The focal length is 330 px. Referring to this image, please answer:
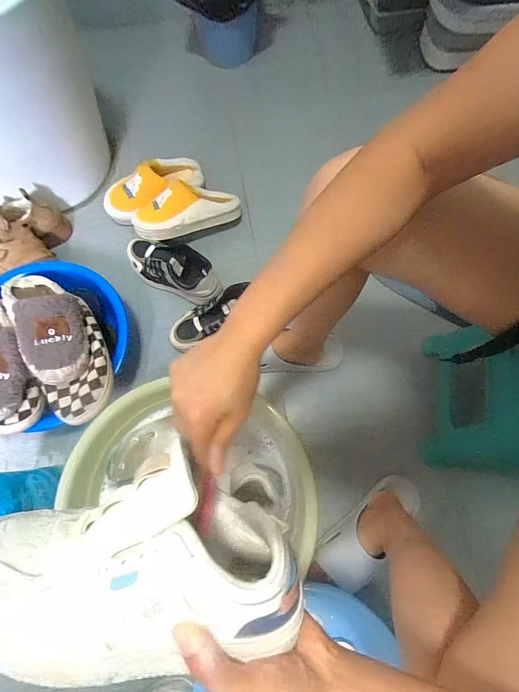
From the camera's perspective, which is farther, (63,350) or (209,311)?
(209,311)

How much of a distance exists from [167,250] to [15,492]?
1.744 ft

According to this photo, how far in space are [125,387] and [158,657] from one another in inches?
22.13

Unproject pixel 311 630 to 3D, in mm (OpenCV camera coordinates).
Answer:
(39, 213, 251)

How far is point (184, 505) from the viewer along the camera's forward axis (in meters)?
0.22

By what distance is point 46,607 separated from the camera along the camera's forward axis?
209 mm

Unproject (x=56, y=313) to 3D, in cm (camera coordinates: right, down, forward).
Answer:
(-35.7, -5.7, 58.9)

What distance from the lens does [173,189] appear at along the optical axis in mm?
755

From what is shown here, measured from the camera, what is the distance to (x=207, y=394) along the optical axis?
0.29 metres

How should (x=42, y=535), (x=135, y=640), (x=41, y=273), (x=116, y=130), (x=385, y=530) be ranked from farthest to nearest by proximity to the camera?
(x=116, y=130), (x=41, y=273), (x=385, y=530), (x=42, y=535), (x=135, y=640)

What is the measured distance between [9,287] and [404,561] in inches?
31.48

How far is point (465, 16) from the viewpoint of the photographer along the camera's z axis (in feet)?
2.54

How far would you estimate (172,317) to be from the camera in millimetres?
771

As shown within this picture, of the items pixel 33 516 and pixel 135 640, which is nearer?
pixel 135 640

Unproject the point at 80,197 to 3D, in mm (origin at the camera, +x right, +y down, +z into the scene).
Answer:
(-555, -460, 1038)

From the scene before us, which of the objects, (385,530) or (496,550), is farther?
(496,550)

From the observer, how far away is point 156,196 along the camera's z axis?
780 mm

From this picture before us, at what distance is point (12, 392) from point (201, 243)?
48.7 cm

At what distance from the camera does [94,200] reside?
851mm

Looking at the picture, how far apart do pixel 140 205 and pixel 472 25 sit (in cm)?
90.0

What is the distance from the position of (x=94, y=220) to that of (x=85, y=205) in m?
0.04

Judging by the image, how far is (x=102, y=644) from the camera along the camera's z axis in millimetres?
201

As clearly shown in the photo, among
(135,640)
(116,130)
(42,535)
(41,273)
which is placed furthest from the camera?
(116,130)
